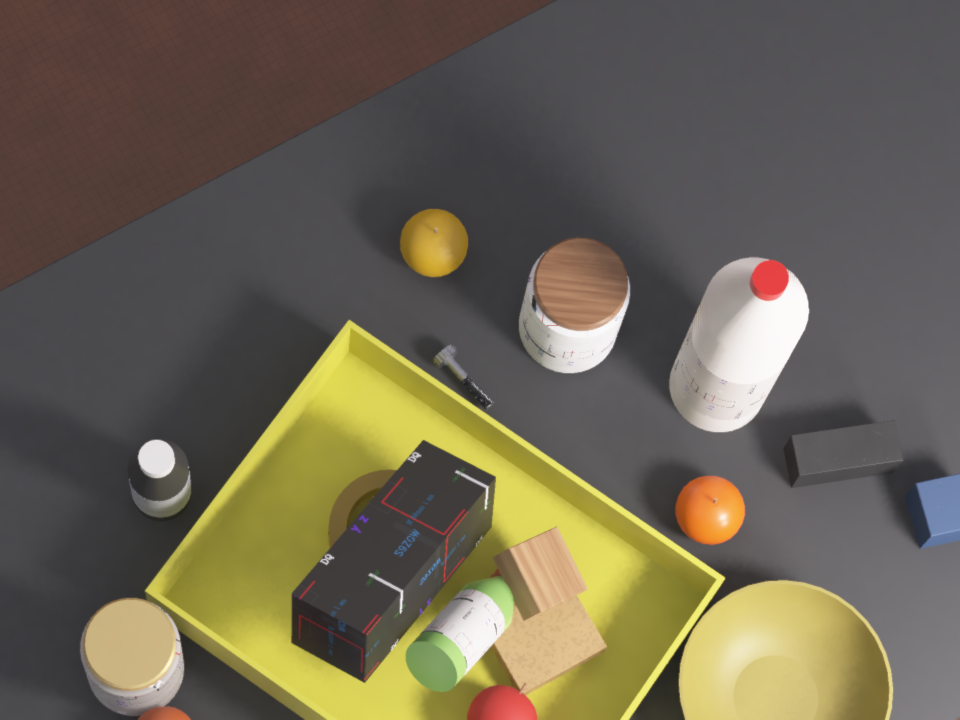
Operator: If I drew a straight line from the bottle located at (x=738, y=343) to the jar located at (x=132, y=656), how long would it be?
Robot: 0.57 meters
Operator: The box located at (x=392, y=560) from the spot at (x=594, y=183), distance?
Robot: 0.46 meters
Operator: Let me know the depth of the box located at (x=392, y=560).
Robot: 2.49 meters
Operator: Give the depth of the bottle located at (x=738, y=343) relative to the camera.
Robot: 2.47 meters
Operator: depth from camera for the spot at (x=594, y=183)
Robot: 2.76 meters
Operator: More than 2 meters between the camera and the jar located at (x=132, y=656)? (Y/N)
Robot: Y
